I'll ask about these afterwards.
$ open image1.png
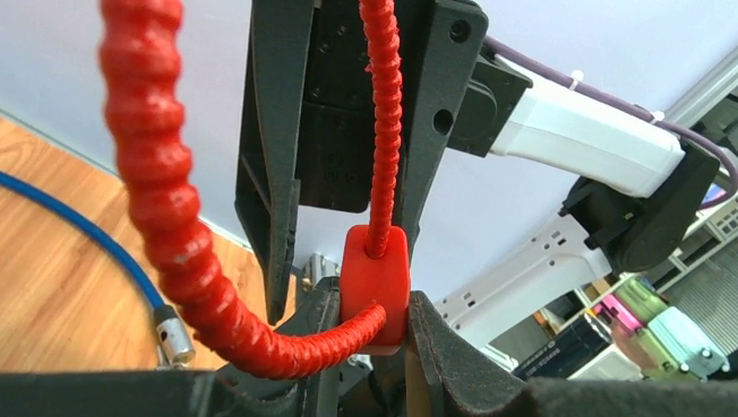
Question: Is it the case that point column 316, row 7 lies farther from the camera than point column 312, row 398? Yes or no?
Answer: Yes

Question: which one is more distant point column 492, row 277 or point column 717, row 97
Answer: point column 717, row 97

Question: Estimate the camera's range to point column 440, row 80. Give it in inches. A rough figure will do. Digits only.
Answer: 7

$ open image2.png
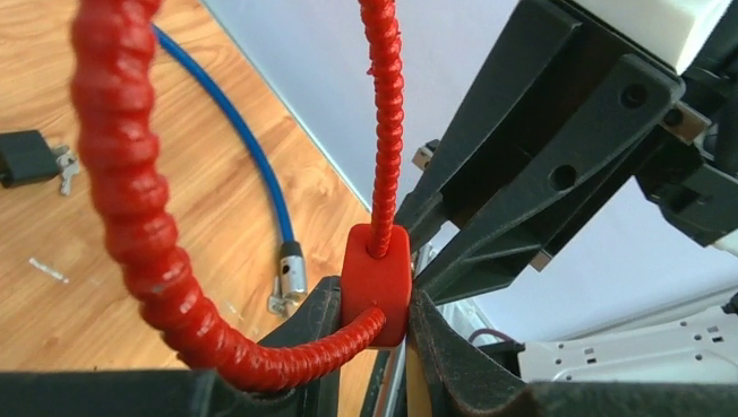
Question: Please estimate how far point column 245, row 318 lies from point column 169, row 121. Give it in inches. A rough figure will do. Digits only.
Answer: 8

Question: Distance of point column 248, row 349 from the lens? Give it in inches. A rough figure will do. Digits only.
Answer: 3

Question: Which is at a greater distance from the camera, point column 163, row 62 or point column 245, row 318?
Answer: point column 163, row 62

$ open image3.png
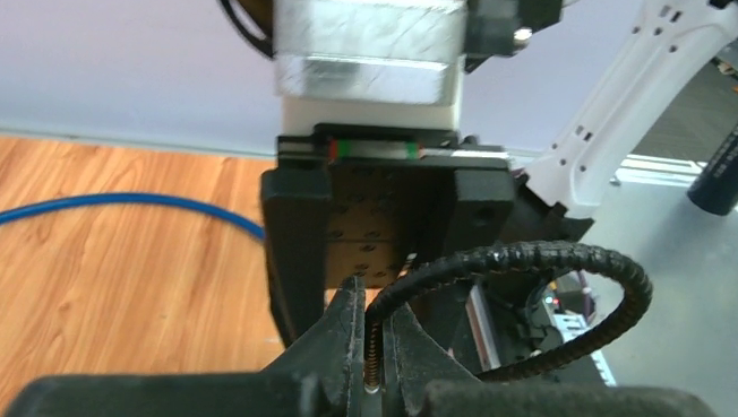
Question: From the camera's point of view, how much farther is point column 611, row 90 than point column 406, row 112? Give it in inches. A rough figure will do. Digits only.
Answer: 9

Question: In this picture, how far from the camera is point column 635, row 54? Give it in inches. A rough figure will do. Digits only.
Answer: 15

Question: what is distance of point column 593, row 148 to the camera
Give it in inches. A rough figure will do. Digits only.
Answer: 16

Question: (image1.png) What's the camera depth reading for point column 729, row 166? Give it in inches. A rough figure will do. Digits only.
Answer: 16

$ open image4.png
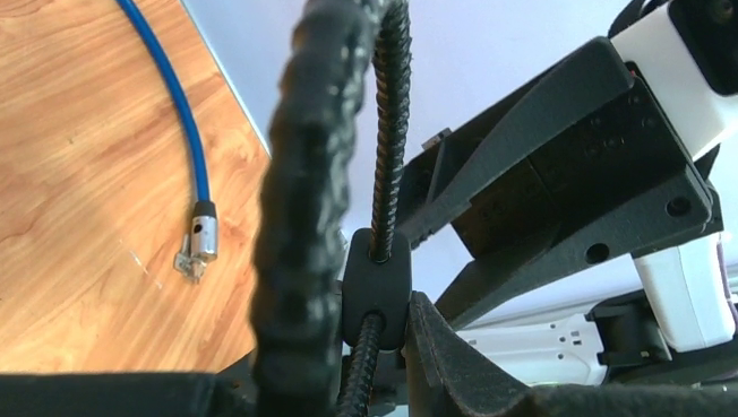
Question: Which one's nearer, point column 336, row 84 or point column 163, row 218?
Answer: point column 336, row 84

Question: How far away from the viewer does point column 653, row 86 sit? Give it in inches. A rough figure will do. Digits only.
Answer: 7

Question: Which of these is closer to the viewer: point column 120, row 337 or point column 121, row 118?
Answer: point column 120, row 337

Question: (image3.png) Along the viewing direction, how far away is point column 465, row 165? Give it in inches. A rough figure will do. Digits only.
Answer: 6

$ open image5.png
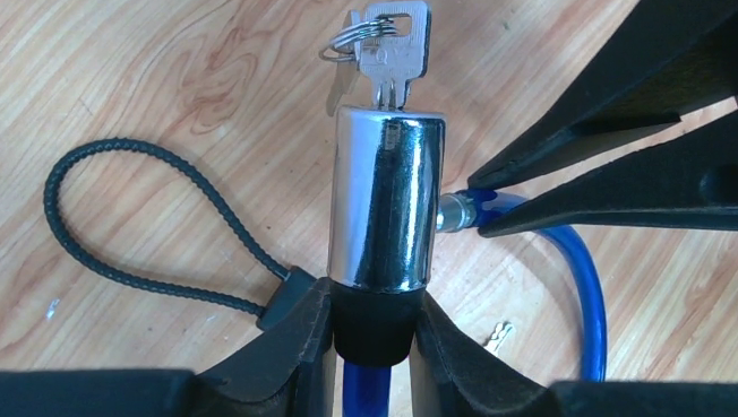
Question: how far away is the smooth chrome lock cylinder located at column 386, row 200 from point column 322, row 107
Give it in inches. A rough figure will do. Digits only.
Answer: 6

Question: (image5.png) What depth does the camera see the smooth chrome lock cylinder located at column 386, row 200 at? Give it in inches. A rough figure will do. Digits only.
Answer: 4

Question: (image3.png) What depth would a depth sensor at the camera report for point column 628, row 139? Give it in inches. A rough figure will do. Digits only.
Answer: 16

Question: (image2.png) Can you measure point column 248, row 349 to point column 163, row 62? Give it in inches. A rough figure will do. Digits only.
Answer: 19

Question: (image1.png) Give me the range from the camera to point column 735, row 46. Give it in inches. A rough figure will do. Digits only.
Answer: 27

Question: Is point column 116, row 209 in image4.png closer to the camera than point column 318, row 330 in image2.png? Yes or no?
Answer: No

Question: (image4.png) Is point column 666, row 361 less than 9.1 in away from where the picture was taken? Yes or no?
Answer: No

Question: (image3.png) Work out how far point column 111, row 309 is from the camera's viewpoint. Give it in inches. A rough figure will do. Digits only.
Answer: 18

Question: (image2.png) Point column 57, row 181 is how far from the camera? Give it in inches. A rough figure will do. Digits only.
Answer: 14

